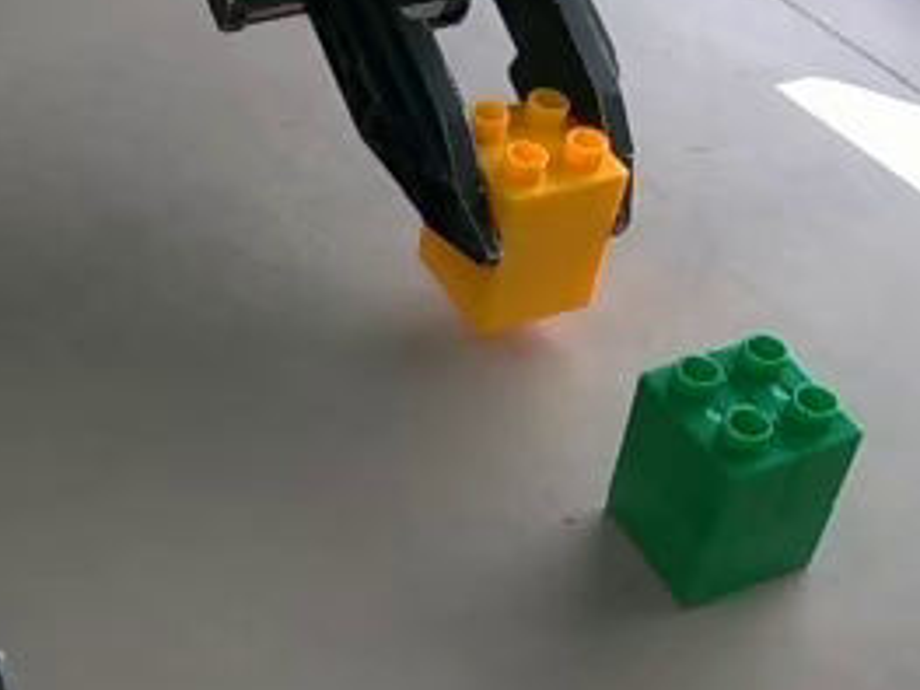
Looking from the camera, where would a wedge on the green cube near (736, 450) stop it from drifting sideways into the yellow cube near (557, 176), right or left? Return JSON.
=> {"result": "left"}
If this image were a map with north pointing down, which of the green cube near (736, 450) or the yellow cube near (557, 176) would lie further north? Return JSON.
=> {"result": "the green cube"}
If someone said the green cube near (736, 450) is to the right of the yellow cube near (557, 176) in this photo, would they be right? Return JSON.
=> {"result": "yes"}
